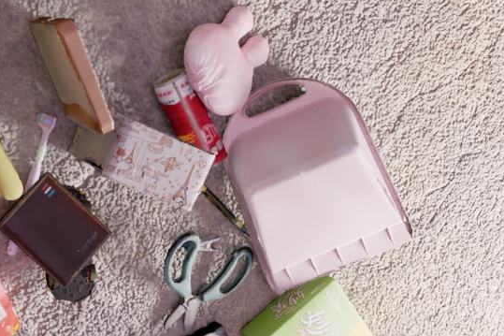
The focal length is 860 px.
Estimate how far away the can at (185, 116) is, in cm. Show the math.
Endpoints: (169, 73), (216, 163)
True size ≈ 13.7 cm
Size in the image = √((216 - 169)² + (163 - 73)²) = 102 px
Distance from the camera = focal length · true size / size in the image = 860 · 13.7 / 102 = 115.5 cm
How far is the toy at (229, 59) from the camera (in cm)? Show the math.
Endpoints: (197, 26), (243, 106)
True size ≈ 12.4 cm
Size in the image = √((243 - 197)² + (106 - 26)²) = 92 px
Distance from the camera = focal length · true size / size in the image = 860 · 12.4 / 92 = 115.9 cm
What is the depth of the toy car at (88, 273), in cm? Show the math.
Endpoints: (83, 191), (58, 299)
True size ≈ 14.7 cm
Size in the image = √((83 - 58)² + (299 - 191)²) = 111 px
Distance from the camera = focal length · true size / size in the image = 860 · 14.7 / 111 = 113.9 cm
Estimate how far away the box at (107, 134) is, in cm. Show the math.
Endpoints: (29, 24), (201, 188)
True size ≈ 29.0 cm
Size in the image = √((201 - 29)² + (188 - 24)²) = 238 px
Distance from the camera = focal length · true size / size in the image = 860 · 29.0 / 238 = 104.8 cm
